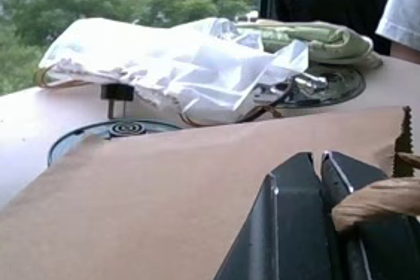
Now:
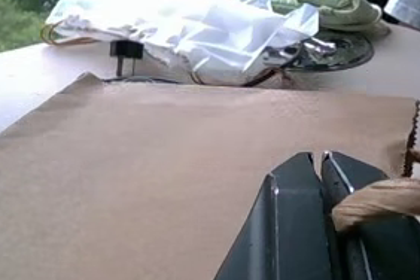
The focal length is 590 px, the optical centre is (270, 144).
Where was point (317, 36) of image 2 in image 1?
[308, 71]
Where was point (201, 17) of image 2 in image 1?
[191, 57]
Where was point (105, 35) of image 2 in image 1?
[96, 77]
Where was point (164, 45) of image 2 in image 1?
[154, 87]
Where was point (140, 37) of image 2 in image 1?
[131, 80]
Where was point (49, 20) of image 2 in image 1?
[43, 63]
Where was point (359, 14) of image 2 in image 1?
[350, 47]
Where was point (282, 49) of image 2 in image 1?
[272, 86]
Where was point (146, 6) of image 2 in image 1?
[137, 48]
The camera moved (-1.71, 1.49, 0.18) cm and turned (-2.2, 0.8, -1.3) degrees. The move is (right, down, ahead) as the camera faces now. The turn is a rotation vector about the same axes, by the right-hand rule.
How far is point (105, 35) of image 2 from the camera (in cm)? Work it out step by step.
In image 1: (96, 77)
Lens distortion: small
Corrected for the turn = (96, 77) rotated by (2.2, -0.8, 1.3) degrees = (88, 50)
Parallax in x = 88 - 105 = -17 px
Pixels from centre = 88 - 270 = -182 px
Depth = (focal length * move right - pixels from centre * move ahead) / parallax = (590 * (-1.71) - (-182) * 0.18) / (-17) = (-1008.9 - (-32.76)) / (-17) = -976.14 / (-17) = 57.4 cm
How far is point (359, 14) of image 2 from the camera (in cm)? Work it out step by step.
In image 1: (350, 47)
Lens distortion: small
Corrected for the turn = (350, 47) rotated by (2.2, -0.8, 1.3) degrees = (345, 26)
Parallax in x = 345 - 359 = -14 px
Pixels from centre = 345 - 270 = 75 px
Depth = (focal length * move right - pixels from centre * move ahead) / parallax = (590 * (-1.71) - 75 * 0.18) / (-14) = (-1008.9 - 13.5) / (-14) = -1022.4 / (-14) = 73.0 cm
